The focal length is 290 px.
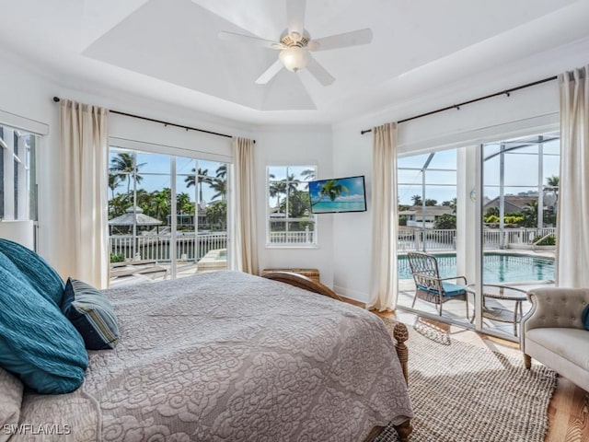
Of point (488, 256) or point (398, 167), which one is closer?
point (488, 256)

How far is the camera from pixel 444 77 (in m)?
3.08

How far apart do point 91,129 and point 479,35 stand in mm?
3845

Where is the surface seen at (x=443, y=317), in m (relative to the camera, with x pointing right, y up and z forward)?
(1.85, -1.20, 3.59)

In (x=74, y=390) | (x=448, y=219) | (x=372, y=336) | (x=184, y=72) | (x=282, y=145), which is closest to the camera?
(x=74, y=390)

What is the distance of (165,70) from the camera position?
2.98 metres

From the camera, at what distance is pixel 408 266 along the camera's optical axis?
417 cm

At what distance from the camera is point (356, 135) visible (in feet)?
14.2

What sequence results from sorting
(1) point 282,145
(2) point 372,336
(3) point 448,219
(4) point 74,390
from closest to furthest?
(4) point 74,390, (2) point 372,336, (3) point 448,219, (1) point 282,145

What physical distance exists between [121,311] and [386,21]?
3053 mm

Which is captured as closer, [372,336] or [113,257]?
[372,336]

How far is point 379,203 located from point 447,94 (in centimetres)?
149

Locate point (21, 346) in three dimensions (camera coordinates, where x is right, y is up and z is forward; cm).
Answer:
(-78, -36, 83)

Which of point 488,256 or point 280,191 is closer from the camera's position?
point 488,256

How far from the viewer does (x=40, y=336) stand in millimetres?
912

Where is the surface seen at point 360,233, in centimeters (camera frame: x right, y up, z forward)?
(99, -19, 434)

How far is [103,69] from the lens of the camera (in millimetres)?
2848

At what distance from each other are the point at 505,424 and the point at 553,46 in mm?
3002

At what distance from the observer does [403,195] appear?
13.3 ft

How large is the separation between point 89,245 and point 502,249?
449 cm

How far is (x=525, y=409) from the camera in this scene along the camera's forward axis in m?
1.89

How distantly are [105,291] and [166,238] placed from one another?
6.45 ft

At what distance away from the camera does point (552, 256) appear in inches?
109
